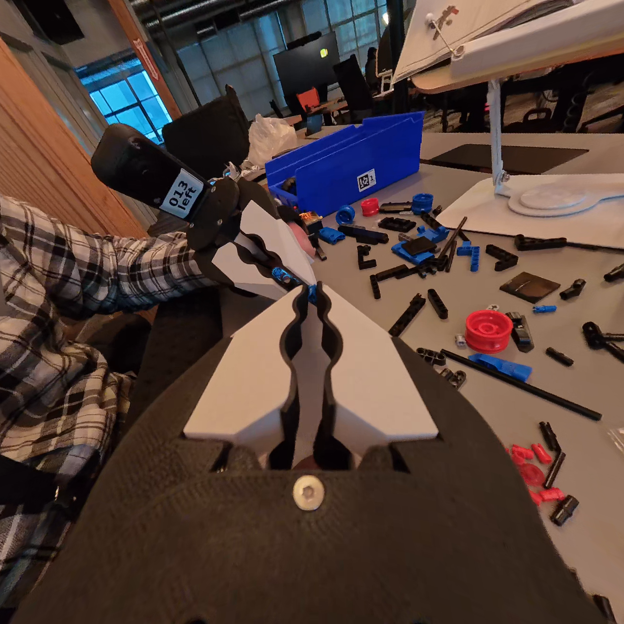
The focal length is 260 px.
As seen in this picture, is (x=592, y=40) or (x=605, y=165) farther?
(x=605, y=165)

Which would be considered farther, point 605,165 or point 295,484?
point 605,165

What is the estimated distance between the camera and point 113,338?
0.53 metres

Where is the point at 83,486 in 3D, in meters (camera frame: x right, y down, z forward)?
(-0.184, 0.140, 0.210)

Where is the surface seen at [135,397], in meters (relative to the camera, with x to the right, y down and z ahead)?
(-0.181, 0.087, 0.268)

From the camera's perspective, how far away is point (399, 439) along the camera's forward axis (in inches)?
2.48

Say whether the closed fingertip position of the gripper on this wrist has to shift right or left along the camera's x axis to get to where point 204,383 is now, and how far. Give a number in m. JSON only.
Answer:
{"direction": "left", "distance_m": 0.032}

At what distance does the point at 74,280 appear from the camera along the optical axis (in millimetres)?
338

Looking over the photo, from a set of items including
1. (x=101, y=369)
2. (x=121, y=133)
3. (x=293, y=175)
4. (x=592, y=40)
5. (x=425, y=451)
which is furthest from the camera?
(x=293, y=175)

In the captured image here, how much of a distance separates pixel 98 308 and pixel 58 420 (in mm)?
201

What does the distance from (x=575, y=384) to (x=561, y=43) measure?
0.912 ft

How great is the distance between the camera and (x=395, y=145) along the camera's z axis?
0.50m

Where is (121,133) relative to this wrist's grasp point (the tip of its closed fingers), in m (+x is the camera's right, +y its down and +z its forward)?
(-0.129, -0.106, 0.024)

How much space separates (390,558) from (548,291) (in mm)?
279

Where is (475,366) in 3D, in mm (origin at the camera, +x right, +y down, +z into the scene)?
(126, 42, 201)

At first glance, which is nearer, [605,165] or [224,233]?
[224,233]

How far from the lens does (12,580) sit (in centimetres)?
16.0

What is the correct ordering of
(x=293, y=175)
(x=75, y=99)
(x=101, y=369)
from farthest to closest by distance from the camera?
(x=75, y=99), (x=293, y=175), (x=101, y=369)

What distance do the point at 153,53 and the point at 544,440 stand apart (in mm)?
6806

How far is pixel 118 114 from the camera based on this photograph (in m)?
4.99

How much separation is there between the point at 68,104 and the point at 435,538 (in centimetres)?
571.3

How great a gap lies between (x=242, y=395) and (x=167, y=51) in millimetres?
7122

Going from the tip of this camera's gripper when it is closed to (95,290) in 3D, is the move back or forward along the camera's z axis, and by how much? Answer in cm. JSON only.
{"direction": "forward", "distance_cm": 20.7}

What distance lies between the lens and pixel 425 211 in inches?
16.01

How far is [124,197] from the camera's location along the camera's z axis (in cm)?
390.4

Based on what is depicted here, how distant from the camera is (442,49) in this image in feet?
0.94

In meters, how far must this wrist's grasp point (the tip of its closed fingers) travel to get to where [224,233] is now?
0.12
